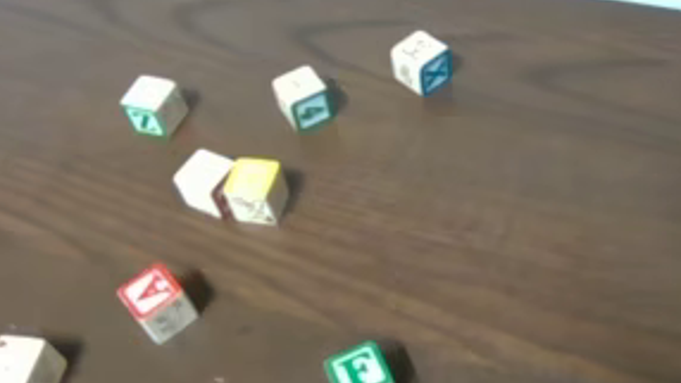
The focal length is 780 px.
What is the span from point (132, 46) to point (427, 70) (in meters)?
0.26

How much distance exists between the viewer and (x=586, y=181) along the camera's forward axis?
50.0cm

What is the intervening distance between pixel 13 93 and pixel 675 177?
19.98 inches

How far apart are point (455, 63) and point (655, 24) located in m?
0.16

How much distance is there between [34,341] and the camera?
46.4 cm

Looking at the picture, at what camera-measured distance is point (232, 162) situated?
20.67 inches

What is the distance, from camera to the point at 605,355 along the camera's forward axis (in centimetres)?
41.8

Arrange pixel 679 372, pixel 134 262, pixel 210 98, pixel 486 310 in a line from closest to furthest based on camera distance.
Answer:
pixel 679 372 < pixel 486 310 < pixel 134 262 < pixel 210 98

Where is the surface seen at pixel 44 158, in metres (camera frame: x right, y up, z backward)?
(-0.211, 0.022, -0.607)

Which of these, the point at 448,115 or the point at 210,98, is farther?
the point at 210,98

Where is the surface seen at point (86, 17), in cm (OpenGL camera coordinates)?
(-20.8, 14.4, -71.1)

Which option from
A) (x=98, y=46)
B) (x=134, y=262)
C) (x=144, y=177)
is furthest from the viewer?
(x=98, y=46)

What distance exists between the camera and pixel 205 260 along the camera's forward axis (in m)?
0.52

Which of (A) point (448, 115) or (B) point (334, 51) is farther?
(B) point (334, 51)

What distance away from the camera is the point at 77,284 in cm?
52.4

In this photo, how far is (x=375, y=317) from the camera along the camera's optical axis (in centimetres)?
46.4

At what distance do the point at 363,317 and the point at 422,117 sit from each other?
0.552 feet

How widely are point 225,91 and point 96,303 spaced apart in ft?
0.64

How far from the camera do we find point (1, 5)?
0.74 m

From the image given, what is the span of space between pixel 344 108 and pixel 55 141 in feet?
0.70

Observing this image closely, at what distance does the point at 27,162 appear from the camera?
0.61 meters

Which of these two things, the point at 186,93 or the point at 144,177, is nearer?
the point at 144,177

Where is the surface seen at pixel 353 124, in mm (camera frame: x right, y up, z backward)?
(12, 47, -572)
